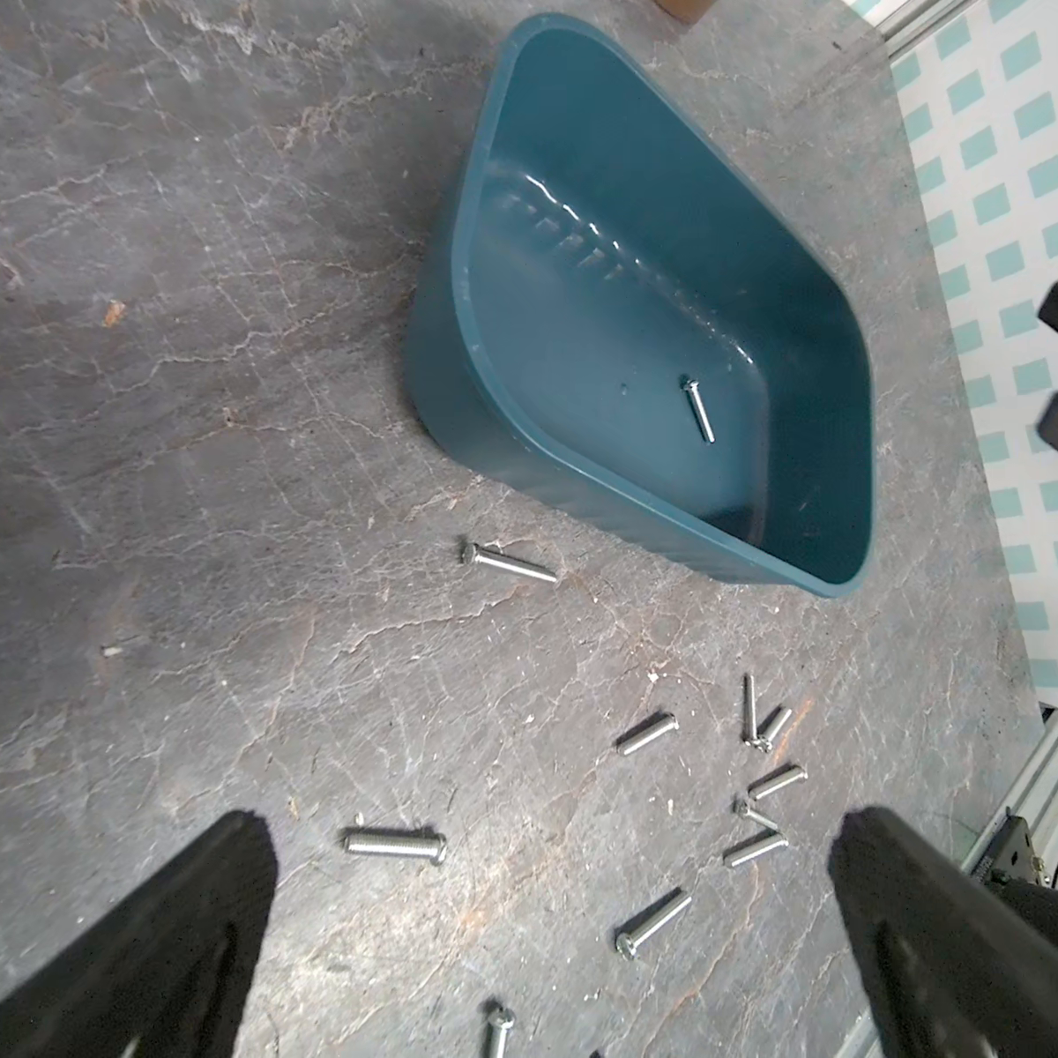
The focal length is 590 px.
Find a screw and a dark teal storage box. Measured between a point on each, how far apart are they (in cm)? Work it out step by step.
Screw: pixel (629, 938), depth ≈ 23.6 cm
Dark teal storage box: pixel (618, 273), depth ≈ 29.7 cm
Difference in the image plane ≈ 27.2 cm
Depth difference = 29.7 − 23.6 = 6.1 cm
Total distance = √(difference in the image plane² + depth difference²) = √(27.2² + 6.1²) = 27.9 cm
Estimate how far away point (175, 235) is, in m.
0.181
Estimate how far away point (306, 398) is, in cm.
19.7
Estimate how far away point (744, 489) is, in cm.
33.5
